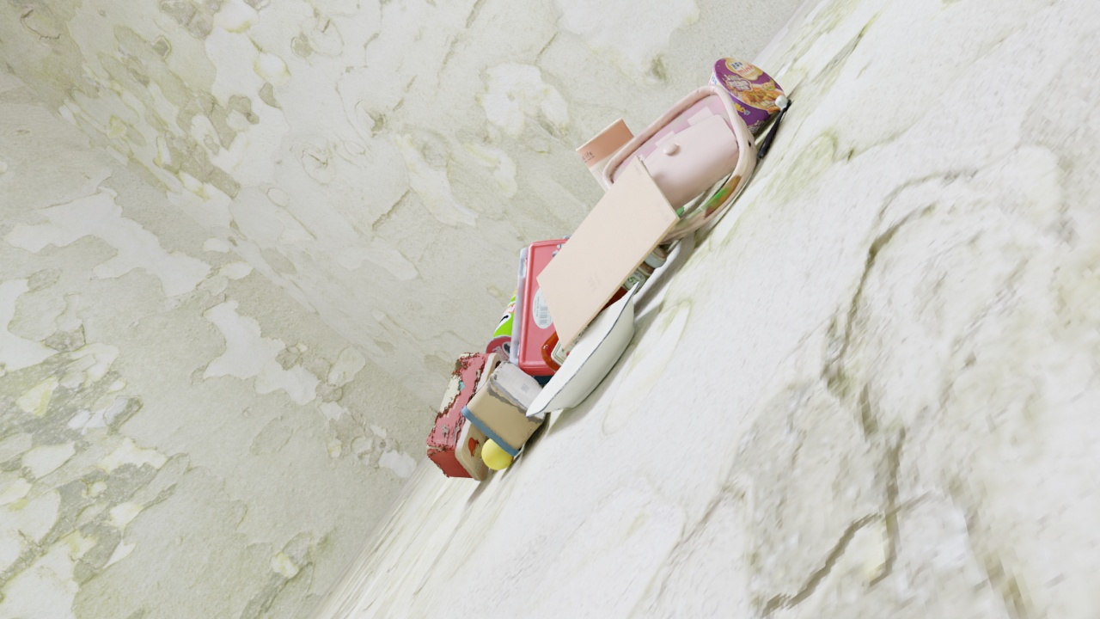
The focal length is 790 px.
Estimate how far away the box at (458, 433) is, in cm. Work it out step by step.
Endpoints: (468, 353), (455, 478)
Physical span ≈ 17.5 cm
Span in pixels = √((468 − 455)² + (478 − 353)²) = 126 px
Depth = focal length × physical span / span in pixels = 790 × 17.5 / 126 = 109.7 cm
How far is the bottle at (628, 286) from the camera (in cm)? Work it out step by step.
Endpoints: (549, 361), (667, 247)
Physical span ≈ 20.3 cm
Span in pixels = √((667 − 549)² + (361 − 247)²) = 164 px
Depth = focal length × physical span / span in pixels = 790 × 20.3 / 164 = 97.8 cm
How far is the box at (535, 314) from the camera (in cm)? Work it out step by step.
Endpoints: (551, 239), (542, 384)
Physical span ≈ 20.8 cm
Span in pixels = √((551 − 542)² + (384 − 239)²) = 145 px
Depth = focal length × physical span / span in pixels = 790 × 20.8 / 145 = 113.3 cm
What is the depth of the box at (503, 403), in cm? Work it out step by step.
Endpoints: (532, 376), (485, 436)
Physical span ≈ 9.3 cm
Span in pixels = √((532 − 485)² + (436 − 376)²) = 76 px
Depth = focal length × physical span / span in pixels = 790 × 9.3 / 76 = 96.7 cm
